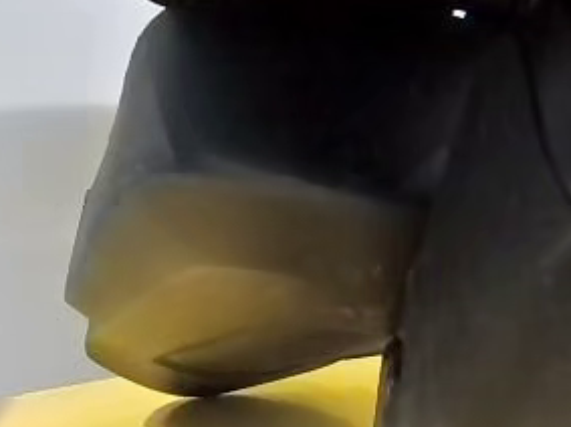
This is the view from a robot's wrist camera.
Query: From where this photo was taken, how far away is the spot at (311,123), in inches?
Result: 3.4 in.
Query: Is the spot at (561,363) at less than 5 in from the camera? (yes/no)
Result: Yes.
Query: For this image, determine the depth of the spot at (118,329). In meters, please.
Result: 0.139 m.
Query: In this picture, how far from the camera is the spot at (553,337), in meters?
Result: 0.066 m.
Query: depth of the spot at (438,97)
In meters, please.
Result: 0.081 m.
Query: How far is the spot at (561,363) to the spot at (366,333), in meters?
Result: 0.042 m.
